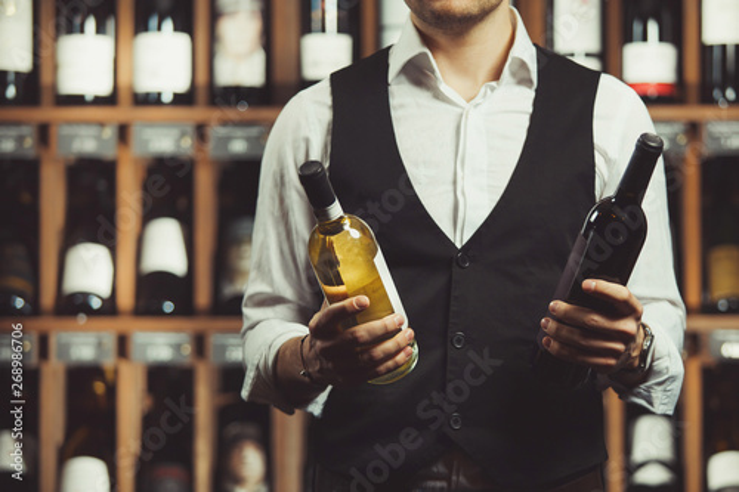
Could you estimate how far the white wine bottle located at (351, 259) is from the camera?
Answer: The camera is 4.6 feet from the white wine bottle located at (351, 259).
Could you estimate how far the wristwatch is from the camera?
Answer: The camera is 4.7 feet from the wristwatch.
Could you estimate how far the spot at (537, 65) is from the camera?
Answer: The camera is 5.2 feet from the spot at (537, 65).
Could you estimate how far the spot at (50, 353) is from the camera?
Answer: The camera is 6.9 feet from the spot at (50, 353).
